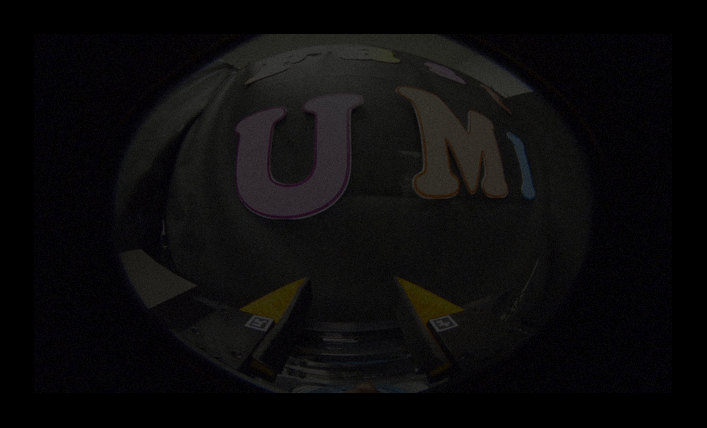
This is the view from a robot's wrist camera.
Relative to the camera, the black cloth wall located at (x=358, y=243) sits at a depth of 0.301 meters.
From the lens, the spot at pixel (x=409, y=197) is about 0.286 meters away.
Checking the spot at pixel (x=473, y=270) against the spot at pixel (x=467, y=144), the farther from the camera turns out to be the spot at pixel (x=473, y=270).
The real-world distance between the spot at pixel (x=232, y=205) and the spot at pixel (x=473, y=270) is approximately 0.610 meters.
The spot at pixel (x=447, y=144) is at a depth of 0.260 meters.
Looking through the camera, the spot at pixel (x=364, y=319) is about 0.328 meters away.
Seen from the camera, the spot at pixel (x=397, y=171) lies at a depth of 0.277 meters.
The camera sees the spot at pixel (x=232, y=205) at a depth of 0.295 meters.
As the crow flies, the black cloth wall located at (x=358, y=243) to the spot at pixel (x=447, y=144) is 0.291 meters.
